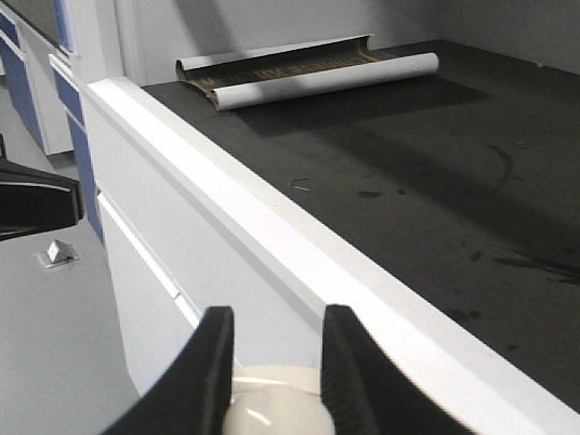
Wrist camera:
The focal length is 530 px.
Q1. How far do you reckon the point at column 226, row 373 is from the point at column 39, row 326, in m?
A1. 1.612 m

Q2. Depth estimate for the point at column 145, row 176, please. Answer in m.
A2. 0.706 m

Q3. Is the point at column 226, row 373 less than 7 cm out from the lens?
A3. no

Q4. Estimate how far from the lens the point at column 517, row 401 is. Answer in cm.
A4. 32.7 cm

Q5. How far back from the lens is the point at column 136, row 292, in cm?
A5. 91.3 cm

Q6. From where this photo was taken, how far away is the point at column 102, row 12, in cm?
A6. 74.8 cm

